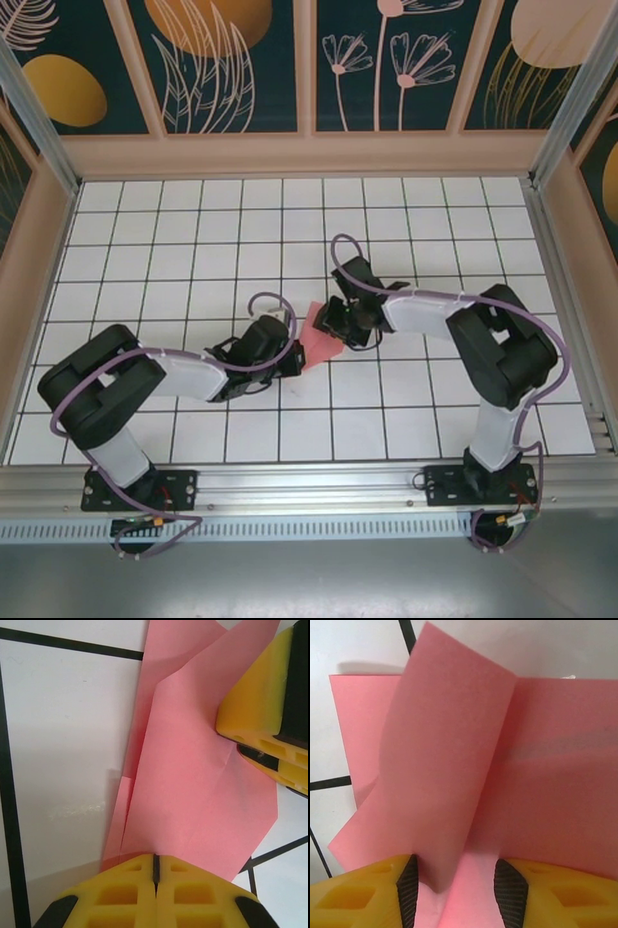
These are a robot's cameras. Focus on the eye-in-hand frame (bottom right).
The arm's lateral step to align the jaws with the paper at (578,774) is 2.8 cm to the right.
